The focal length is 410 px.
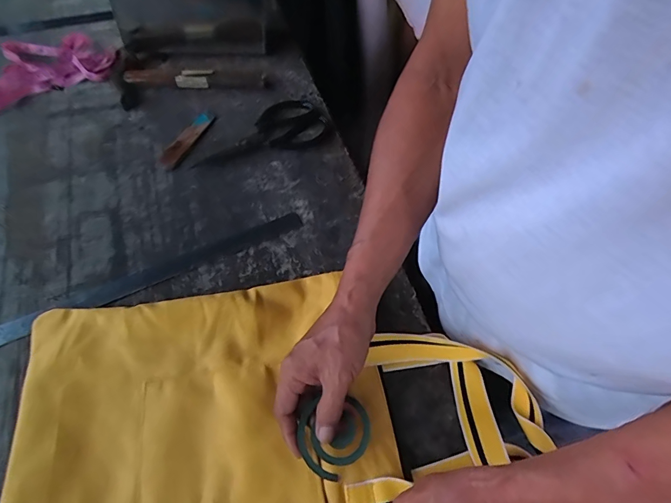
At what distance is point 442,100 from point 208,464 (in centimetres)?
39.7

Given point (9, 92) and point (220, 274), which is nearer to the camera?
point (220, 274)

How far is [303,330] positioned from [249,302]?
68 mm

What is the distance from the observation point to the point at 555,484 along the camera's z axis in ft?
0.89

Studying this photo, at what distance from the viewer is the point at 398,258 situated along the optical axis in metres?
0.39

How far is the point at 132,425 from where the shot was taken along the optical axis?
0.39 metres

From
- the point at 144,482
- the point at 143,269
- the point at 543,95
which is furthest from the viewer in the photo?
the point at 143,269

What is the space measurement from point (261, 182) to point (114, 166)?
214mm

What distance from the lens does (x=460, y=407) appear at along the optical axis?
0.43 meters

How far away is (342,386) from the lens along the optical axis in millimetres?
351

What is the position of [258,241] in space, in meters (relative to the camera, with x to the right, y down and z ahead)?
(-0.100, -0.013, 0.527)

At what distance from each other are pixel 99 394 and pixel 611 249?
1.459 ft

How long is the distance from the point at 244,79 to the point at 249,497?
623mm

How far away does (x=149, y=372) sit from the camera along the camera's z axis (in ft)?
1.37

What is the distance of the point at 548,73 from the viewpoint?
222 mm

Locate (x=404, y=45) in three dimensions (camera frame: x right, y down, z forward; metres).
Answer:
(0.277, -0.832, 1.632)

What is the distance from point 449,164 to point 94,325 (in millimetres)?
387

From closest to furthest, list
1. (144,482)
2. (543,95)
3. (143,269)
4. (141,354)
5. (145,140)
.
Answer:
(543,95) → (144,482) → (141,354) → (143,269) → (145,140)

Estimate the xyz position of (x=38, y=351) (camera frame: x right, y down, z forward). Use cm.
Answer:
(-30.2, 10.1, 41.2)

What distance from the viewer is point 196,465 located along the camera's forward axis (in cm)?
37.7

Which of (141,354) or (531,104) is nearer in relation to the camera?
(531,104)

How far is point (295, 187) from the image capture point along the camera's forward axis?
582 millimetres

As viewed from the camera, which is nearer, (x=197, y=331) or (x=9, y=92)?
(x=197, y=331)
